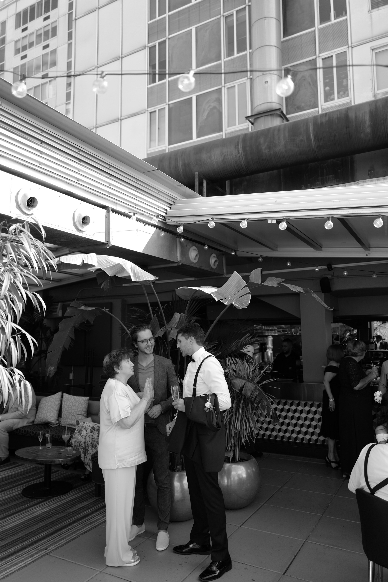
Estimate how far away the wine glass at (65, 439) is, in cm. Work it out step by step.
Edge pixels: (67, 427), (64, 449)
Real size ≈ 25.9 cm
Size in the image = √((67 - 64)² + (449 - 427)²) = 22 px
Focal length ≈ 450 px
Depth = focal length · real size / size in the image = 450 · 25.9 / 22 = 529.8 cm
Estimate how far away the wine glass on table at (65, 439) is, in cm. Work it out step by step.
Edge pixels: (68, 430), (64, 450)
Real size ≈ 23.8 cm
Size in the image = √((68 - 64)² + (450 - 430)²) = 20 px
Depth = focal length · real size / size in the image = 450 · 23.8 / 20 = 535.5 cm
